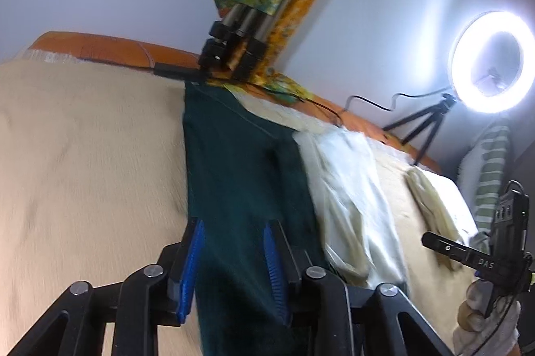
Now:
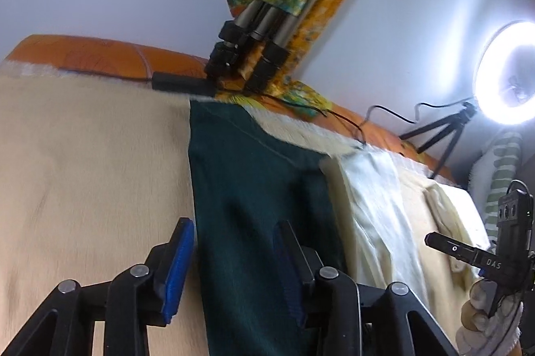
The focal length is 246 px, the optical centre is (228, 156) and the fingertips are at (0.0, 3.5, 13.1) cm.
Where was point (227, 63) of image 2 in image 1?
[217, 57]
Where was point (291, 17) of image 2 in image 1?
[268, 17]
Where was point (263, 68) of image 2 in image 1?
[247, 60]
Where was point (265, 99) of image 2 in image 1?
[249, 87]
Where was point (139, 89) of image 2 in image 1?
[143, 74]
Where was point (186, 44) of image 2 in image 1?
[183, 41]
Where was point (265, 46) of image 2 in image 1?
[248, 42]
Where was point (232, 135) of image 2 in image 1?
[218, 110]
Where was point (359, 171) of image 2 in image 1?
[332, 146]
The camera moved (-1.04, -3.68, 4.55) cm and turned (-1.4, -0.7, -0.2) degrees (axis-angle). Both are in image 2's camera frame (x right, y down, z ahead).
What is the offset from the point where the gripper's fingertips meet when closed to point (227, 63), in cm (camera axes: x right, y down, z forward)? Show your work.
Match in image 1: (217, 57)
Lens distortion: too large to triangulate
Depth ~ 25.8 cm
Right of the camera ~ -0.1 cm
Down from the camera ~ -10.2 cm
Offset = (right, down, depth) - fingertips = (-0.1, -10.2, 25.8) - (0.0, 3.5, 13.1) = (-0.1, -13.7, 12.7) cm
Between the fingers? no
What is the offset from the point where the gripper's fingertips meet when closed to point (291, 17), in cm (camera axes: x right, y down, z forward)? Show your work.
Match in image 1: (268, 17)
Lens distortion: too large to triangulate
Depth ~ 21.1 cm
Right of the camera ~ 6.3 cm
Down from the camera ~ -13.7 cm
Offset = (right, down, depth) - fingertips = (6.3, -13.7, 21.1) - (0.0, 3.5, 13.1) = (6.3, -17.2, 8.0) cm
Between the fingers? no
